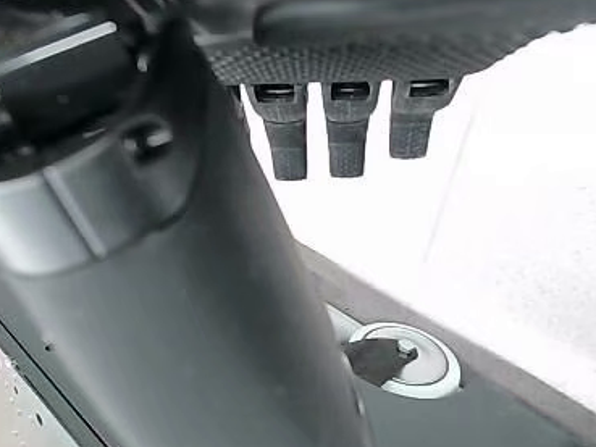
Q: From this vantage point, how far off is the spot at (436, 431)? Roughly is fine. Tell me briefly.
A: The depth of the spot at (436, 431) is 50 centimeters.
Q: How far away from the viewer does the spot at (104, 247) sit? Roughly is fine. Answer in a sentence.
A: The distance between the lens and the spot at (104, 247) is 5 centimeters.
Q: depth of the spot at (520, 326)
Roughly is fine. Tell me briefly.
A: The camera depth at the spot at (520, 326) is 56 centimeters.
Q: Is it the case that the spot at (480, 338) is closer to the camera than the spot at (493, 13)?
A: nope
Q: Find the depth of the spot at (247, 215). Roughly is fine. Answer in a sentence.
A: The camera sees the spot at (247, 215) at a depth of 6 centimeters.
Q: Find the distance between the spot at (469, 231) and the camera. Roughly is fine. Answer in a sentence.
A: Seen from the camera, the spot at (469, 231) lies at a depth of 57 centimeters.
Q: Report the point-to-point distance between the spot at (247, 215) and the spot at (104, 247). Roughly is fine. Answer in a sentence.
A: Going straight from the spot at (247, 215) to the spot at (104, 247) covers 2 centimeters.
